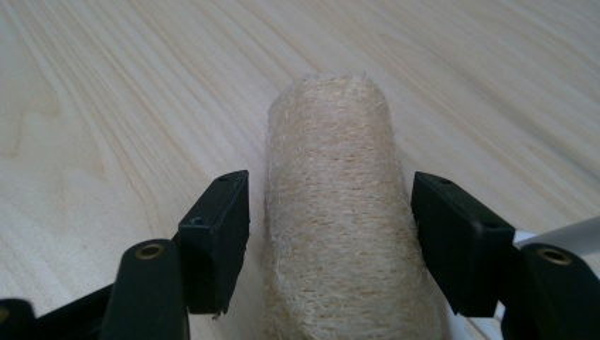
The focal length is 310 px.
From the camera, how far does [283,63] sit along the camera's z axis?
0.533 ft

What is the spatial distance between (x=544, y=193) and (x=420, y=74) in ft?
0.276

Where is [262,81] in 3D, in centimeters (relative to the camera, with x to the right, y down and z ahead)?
(-1.8, -4.5, 15.5)

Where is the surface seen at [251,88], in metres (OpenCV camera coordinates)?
(-0.024, -0.041, 0.153)

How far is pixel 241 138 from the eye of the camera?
0.140m

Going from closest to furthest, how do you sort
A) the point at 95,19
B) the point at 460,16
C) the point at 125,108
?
the point at 125,108 → the point at 95,19 → the point at 460,16

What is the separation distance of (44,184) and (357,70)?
0.500ft

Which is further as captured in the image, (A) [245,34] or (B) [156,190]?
(A) [245,34]

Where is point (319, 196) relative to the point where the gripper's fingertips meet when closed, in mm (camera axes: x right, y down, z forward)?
(-4, -2, -35)

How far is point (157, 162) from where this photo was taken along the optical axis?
0.130m

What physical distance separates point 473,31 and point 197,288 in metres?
0.212

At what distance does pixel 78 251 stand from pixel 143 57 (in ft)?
0.318

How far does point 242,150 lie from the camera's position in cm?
13.7

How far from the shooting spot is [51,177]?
0.123 m

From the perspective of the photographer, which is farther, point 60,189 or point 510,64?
point 510,64

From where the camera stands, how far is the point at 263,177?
132mm

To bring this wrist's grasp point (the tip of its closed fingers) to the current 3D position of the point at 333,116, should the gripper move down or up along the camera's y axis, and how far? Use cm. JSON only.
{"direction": "up", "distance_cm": 2.4}

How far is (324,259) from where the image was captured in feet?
0.231

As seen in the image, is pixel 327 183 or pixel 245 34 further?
pixel 245 34

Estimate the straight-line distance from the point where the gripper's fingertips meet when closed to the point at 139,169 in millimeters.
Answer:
78

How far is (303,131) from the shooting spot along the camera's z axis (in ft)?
0.287

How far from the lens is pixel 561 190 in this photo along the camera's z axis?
146 mm

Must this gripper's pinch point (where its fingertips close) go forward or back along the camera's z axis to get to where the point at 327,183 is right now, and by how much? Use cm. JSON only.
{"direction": "back", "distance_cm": 3.3}

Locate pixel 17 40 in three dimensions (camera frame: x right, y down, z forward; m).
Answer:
(-0.139, -0.064, 0.151)

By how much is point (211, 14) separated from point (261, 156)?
0.096 metres

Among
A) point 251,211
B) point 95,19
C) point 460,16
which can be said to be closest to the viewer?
point 251,211

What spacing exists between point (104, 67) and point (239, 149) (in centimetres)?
8.1
